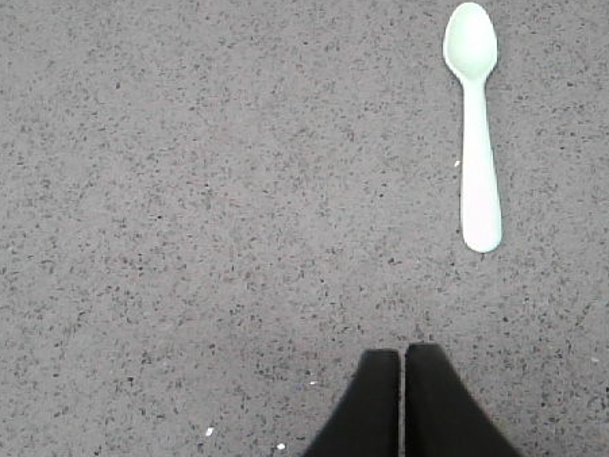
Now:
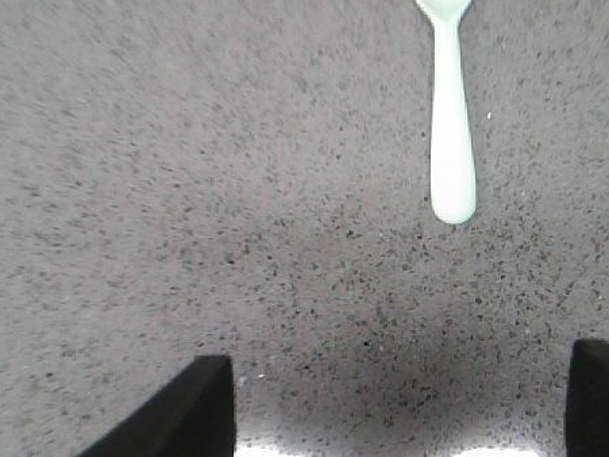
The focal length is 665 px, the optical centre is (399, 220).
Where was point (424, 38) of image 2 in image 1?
[455, 96]
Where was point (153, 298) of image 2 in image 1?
[220, 315]
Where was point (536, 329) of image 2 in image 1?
[557, 346]
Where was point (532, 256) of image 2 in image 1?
[552, 281]
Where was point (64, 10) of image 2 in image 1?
[150, 74]
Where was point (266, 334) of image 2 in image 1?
[318, 347]
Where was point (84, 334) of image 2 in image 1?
[160, 346]
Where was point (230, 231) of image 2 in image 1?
[287, 259]
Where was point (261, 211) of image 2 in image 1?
[314, 241]
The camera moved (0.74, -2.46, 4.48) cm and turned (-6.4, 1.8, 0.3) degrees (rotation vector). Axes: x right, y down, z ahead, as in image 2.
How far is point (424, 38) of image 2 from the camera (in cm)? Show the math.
In image 1: (455, 96)
Lens distortion: small
With the camera's turn undone = (455, 96) rotated by (6.4, -1.8, -0.3) degrees = (434, 17)
Shift in y = 17 - 38 = -21 px
Pixels from centre = 17 - 220 = -203 px
Depth = (focal length * move down - pixels from centre * move ahead) / shift = (665 * (-2.46) - (-203) * 4.48) / (-21) = (-1635.9 - (-909.44)) / (-21) = -726.46 / (-21) = 34.6 cm
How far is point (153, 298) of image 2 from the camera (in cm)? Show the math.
In image 1: (220, 315)
Lens distortion: small
With the camera's turn undone = (220, 315) rotated by (6.4, -1.8, -0.3) degrees = (200, 242)
Shift in y = 242 - 298 = -56 px
Pixels from centre = 242 - 220 = 22 px
Depth = (focal length * move down - pixels from centre * move ahead) / shift = (665 * (-2.46) - 22 * 4.48) / (-56) = (-1635.9 - 98.56) / (-56) = -1734.46 / (-56) = 31.0 cm
